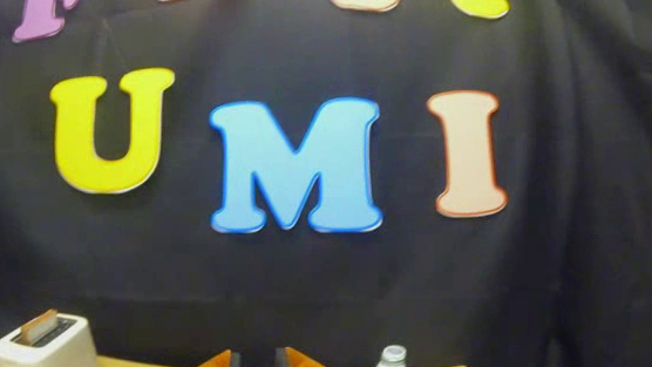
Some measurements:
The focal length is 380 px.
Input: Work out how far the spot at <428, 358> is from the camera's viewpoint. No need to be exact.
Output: It's 77 centimetres away.
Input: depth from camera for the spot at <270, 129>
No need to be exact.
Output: I'd estimate 72 centimetres.
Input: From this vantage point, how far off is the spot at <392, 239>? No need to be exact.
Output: Somewhere near 75 centimetres.
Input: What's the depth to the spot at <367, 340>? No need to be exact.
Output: Looks like 75 centimetres.
